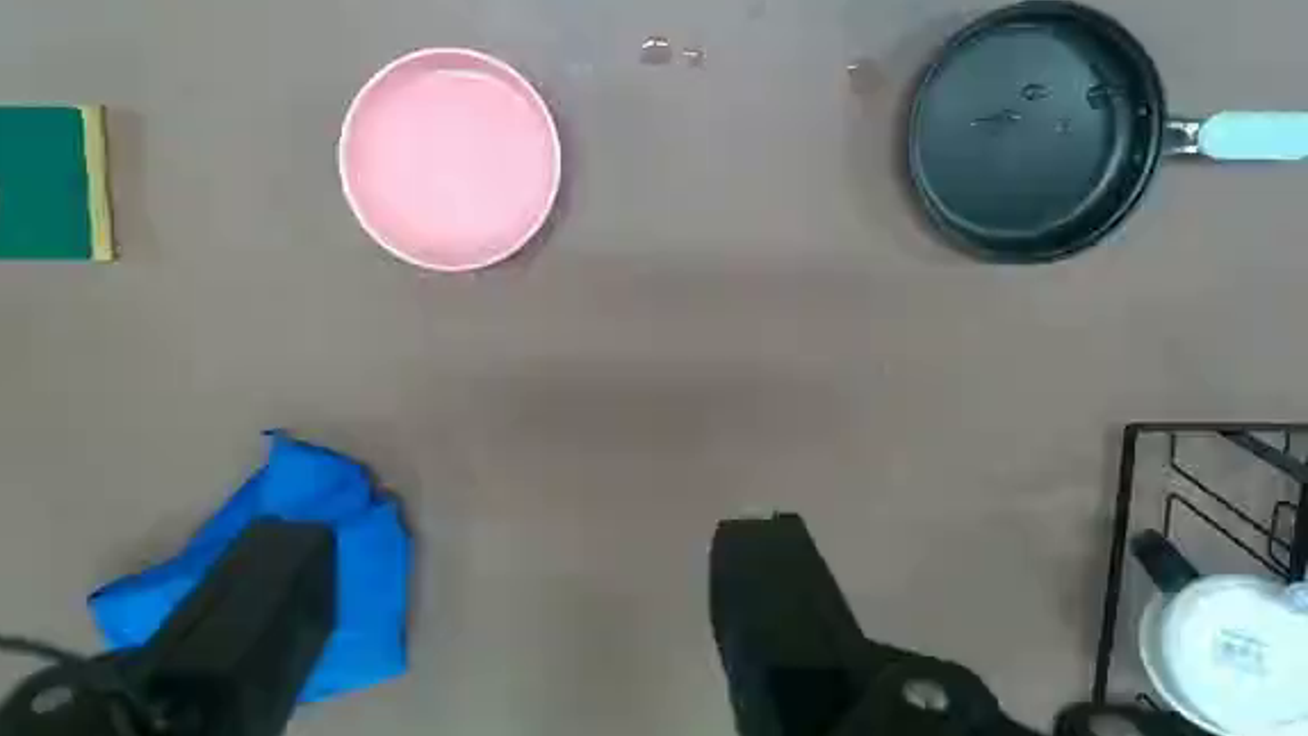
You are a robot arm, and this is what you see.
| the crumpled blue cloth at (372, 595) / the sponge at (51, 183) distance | 34.8 cm |
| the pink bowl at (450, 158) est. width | 13.7 cm |
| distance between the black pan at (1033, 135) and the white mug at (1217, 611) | 29.6 cm |
